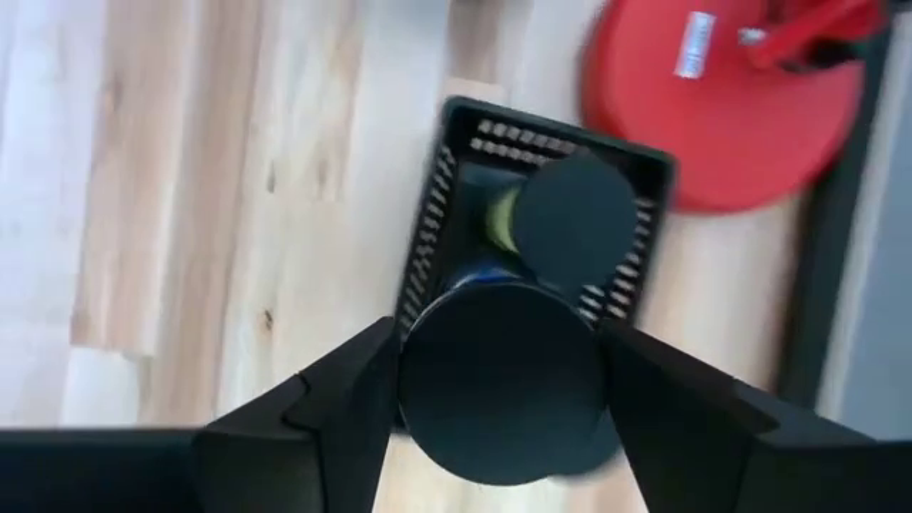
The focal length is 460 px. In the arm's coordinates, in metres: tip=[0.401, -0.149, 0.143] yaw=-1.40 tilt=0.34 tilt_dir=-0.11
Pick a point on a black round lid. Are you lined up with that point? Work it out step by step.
Black round lid: at (498, 384)
Where the gripper would land: (501, 338)
Offset right in the image ~ -0.003 m
Offset up in the image ~ -0.007 m
Image right, in the arm's axes = (cos(yaw), sin(yaw)) = (cos(-1.40), sin(-1.40)) = (0.170, -0.985)
Image up, in the arm's axes = (-sin(yaw), cos(yaw)) = (0.985, 0.170)
Move = offset right * image right + offset up * image up = -0.003 * (0.170, -0.985) + (-0.007) * (0.985, 0.170) = (-0.007, 0.002) m
Target = tip + move = (0.401, -0.149) + (-0.007, 0.002) = (0.394, -0.147) m
Distance to move = sqrt((-0.007)**2 + 0.002**2) = 0.007 m
Lined up (within 0.02 m)? 0.007 < 0.02, so yes
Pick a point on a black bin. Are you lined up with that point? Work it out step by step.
Black bin: at (426, 244)
Where the gripper would land: (501, 338)
Offset right in the image ~ -0.013 m
Offset up in the image ~ 0.023 m
Image right, in the arm's axes = (cos(yaw), sin(yaw)) = (cos(-1.40), sin(-1.40)) = (0.170, -0.985)
Image up, in the arm's axes = (-sin(yaw), cos(yaw)) = (0.985, 0.170)
Move = offset right * image right + offset up * image up = -0.013 * (0.170, -0.985) + 0.023 * (0.985, 0.170) = (0.020, 0.017) m
Target = tip + move = (0.401, -0.149) + (0.020, 0.017) = (0.421, -0.132) m
Distance to move = sqrt(0.020**2 + 0.017**2) = 0.026 m
Lined up (within 0.02 m)? 0.026 >= 0.02, so no
